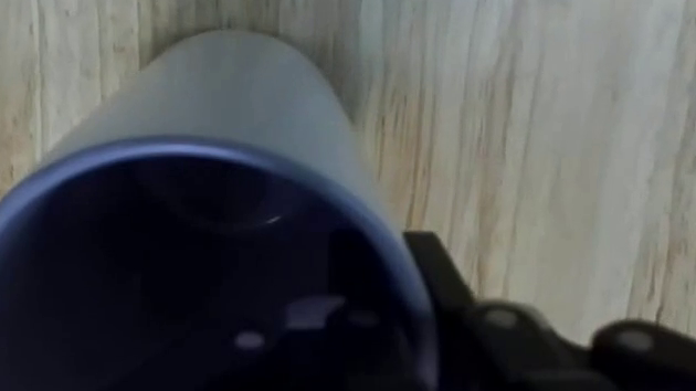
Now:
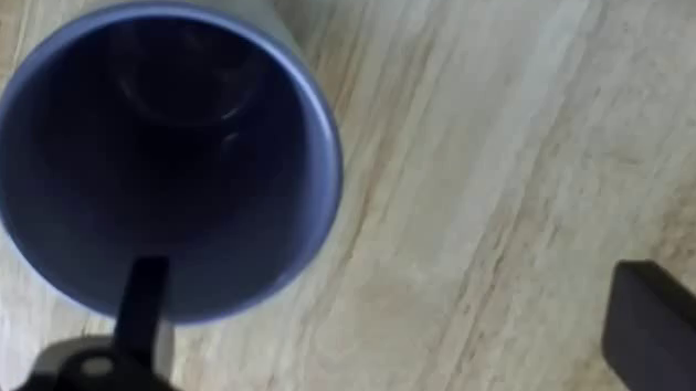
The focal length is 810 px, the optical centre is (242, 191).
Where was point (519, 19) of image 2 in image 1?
[610, 21]
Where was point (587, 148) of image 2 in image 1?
out of view
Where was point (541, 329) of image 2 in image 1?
out of view
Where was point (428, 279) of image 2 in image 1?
hidden
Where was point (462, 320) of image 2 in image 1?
out of view
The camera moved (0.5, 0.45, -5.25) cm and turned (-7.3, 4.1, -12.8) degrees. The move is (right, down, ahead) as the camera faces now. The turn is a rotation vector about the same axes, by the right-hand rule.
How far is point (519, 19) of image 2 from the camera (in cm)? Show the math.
In image 1: (610, 21)
Lens distortion: small
Corrected for the turn = (610, 21) rotated by (7.3, -4.1, 12.8) degrees = (591, -2)
Parallax in x = 591 - 519 = 72 px
Pixels from centre = 591 - 242 = 349 px
Depth = (focal length * move right - pixels from centre * move ahead) / parallax = (810 * 0.5 - 349 * (-5.25)) / 72 = (405 - (-1832.25)) / 72 = 2237.25 / 72 = 31.1 cm
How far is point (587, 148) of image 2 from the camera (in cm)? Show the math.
In image 1: out of view, so can't triangulate
Estimated depth ≈ 33.5 cm
